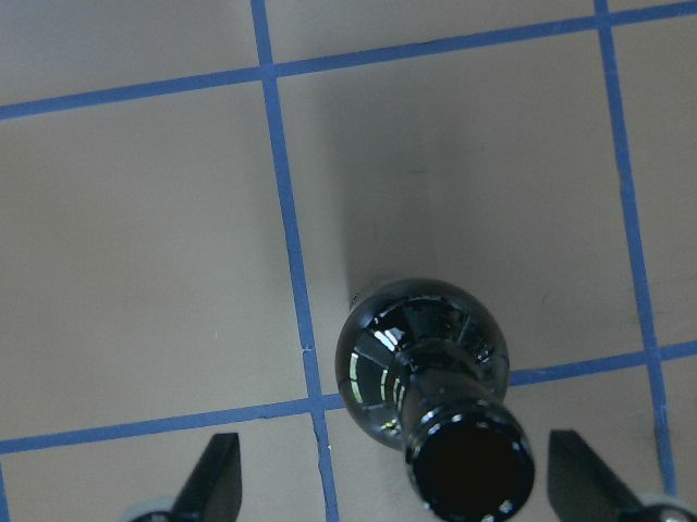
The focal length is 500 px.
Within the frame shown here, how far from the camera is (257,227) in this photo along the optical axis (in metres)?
0.358

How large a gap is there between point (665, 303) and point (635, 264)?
36 millimetres

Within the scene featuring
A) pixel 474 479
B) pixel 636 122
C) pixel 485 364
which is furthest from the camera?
pixel 636 122

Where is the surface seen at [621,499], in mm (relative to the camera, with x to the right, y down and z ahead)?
(59, 53, 110)

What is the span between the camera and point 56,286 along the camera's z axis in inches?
14.13

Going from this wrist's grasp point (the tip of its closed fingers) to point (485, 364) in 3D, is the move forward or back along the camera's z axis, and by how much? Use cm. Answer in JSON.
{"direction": "forward", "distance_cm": 3.5}

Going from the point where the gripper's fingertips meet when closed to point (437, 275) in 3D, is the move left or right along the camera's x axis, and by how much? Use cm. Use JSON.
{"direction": "right", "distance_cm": 4.8}

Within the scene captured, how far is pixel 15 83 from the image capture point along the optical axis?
1.169 ft

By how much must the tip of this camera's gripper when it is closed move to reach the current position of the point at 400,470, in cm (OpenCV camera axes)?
(2.2, 9.2, 20.0)

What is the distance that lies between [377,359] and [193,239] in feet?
0.708

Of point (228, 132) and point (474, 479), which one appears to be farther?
point (228, 132)

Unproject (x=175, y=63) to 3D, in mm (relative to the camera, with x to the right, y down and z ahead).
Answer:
(-125, -139, 356)

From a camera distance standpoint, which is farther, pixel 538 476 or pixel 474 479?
pixel 538 476

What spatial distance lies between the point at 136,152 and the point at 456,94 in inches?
9.08

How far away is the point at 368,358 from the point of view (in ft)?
0.626

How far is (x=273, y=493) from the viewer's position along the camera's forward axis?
14.23 inches

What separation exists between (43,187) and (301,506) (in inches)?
11.55

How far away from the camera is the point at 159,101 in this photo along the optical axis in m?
0.356

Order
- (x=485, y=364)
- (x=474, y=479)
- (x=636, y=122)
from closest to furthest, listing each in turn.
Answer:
(x=474, y=479) < (x=485, y=364) < (x=636, y=122)

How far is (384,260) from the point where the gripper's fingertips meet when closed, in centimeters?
20.7

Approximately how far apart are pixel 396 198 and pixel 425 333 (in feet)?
0.606

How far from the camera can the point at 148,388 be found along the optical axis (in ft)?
1.182

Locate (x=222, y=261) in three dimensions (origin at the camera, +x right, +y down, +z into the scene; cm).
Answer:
(-9.3, 0.1, 35.9)

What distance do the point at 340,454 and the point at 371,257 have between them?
14.3 centimetres

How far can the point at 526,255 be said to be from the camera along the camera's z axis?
358 mm

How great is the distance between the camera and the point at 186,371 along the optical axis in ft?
1.182
